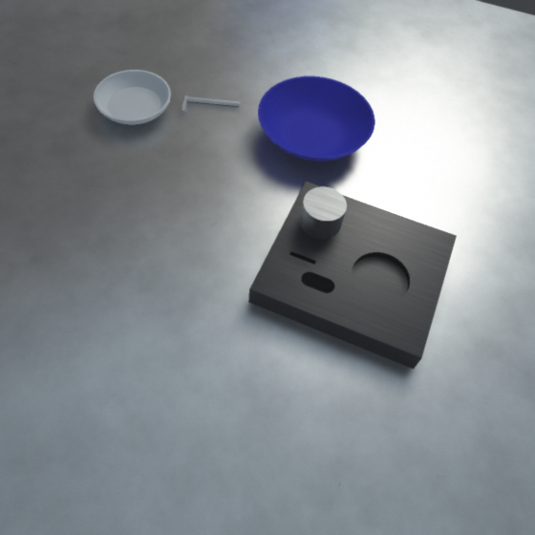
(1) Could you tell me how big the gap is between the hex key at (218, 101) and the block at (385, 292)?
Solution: 0.150 m.
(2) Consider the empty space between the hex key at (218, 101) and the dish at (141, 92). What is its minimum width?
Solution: 0.017 m.
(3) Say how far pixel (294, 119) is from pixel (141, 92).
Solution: 0.185 m.
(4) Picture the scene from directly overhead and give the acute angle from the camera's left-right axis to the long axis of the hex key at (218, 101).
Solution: 4°.
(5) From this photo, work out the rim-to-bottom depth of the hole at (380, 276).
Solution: 0.007 m.
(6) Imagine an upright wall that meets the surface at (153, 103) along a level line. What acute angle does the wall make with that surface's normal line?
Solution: 0°.
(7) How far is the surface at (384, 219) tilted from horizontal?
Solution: 0°.
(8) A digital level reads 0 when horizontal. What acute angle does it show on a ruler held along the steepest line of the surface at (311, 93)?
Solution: 46°.
